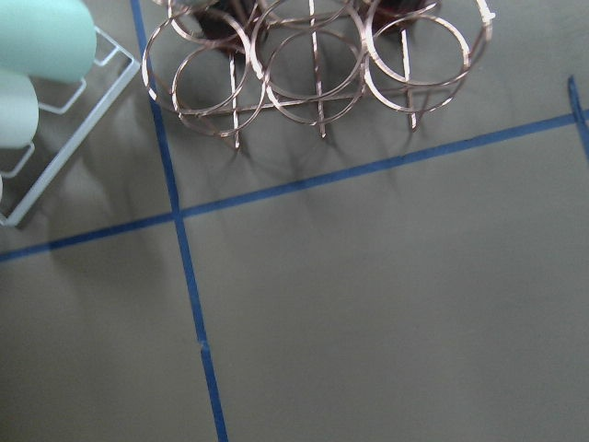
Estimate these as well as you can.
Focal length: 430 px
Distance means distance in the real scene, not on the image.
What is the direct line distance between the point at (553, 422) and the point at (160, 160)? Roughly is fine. Just about 45 centimetres.
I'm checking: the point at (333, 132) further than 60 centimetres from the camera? Nope.
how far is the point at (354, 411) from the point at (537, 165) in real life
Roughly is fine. ~29 centimetres
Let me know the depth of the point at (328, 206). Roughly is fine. 42 centimetres.
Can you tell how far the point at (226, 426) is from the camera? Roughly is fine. About 42 centimetres.
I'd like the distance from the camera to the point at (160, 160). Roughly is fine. I'd say 45 centimetres.
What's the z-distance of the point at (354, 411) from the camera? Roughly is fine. Maybe 40 centimetres.
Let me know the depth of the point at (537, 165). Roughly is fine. Around 40 centimetres.
